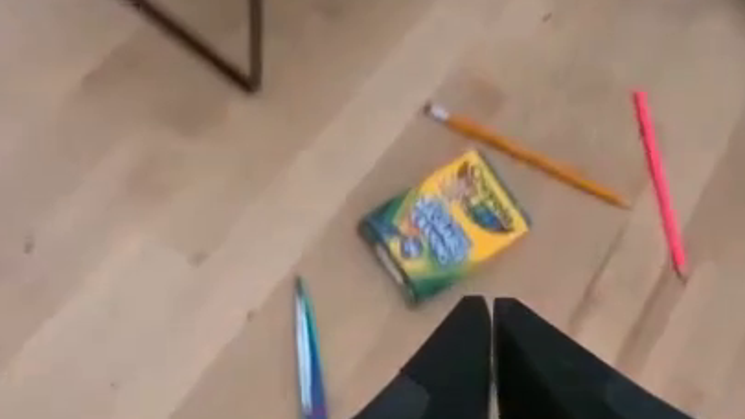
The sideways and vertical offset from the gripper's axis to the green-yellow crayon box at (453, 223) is 0.1 cm to the left and 8.7 cm down.
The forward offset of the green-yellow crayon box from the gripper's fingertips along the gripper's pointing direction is 29.3 cm.
